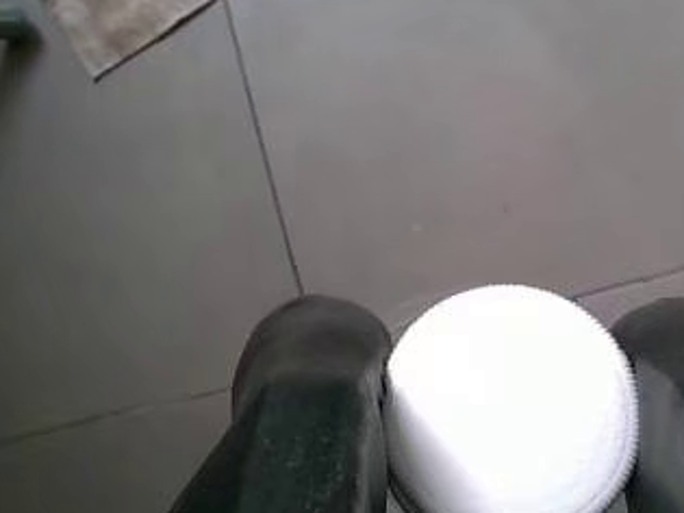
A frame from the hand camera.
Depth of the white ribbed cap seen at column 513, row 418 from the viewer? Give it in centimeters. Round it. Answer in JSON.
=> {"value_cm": 8}
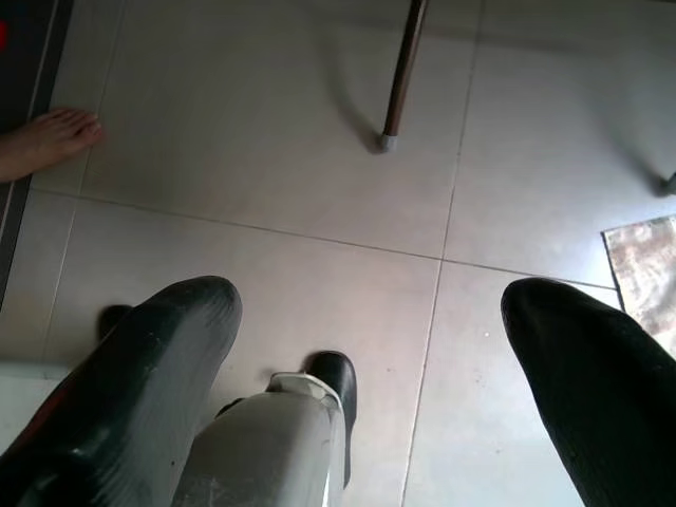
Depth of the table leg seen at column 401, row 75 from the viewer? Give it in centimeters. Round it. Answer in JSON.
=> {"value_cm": 58}
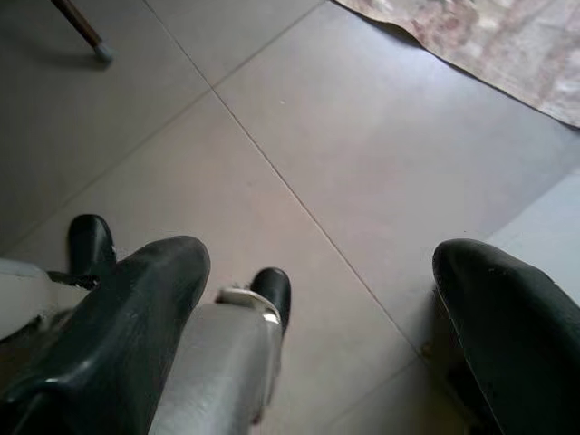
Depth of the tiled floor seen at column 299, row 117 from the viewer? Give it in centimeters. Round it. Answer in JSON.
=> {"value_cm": 63}
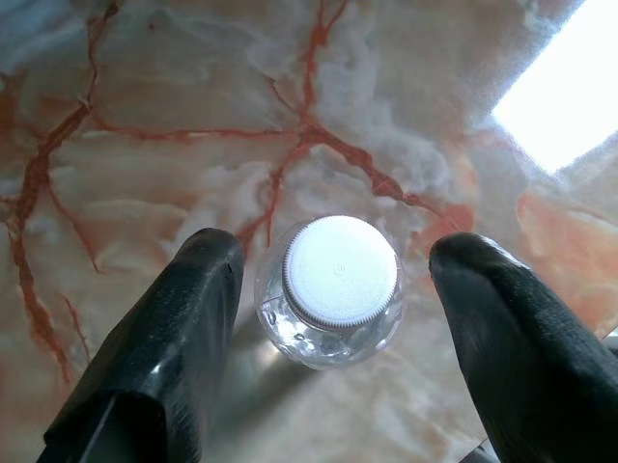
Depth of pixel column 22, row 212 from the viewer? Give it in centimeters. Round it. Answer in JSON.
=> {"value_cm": 24}
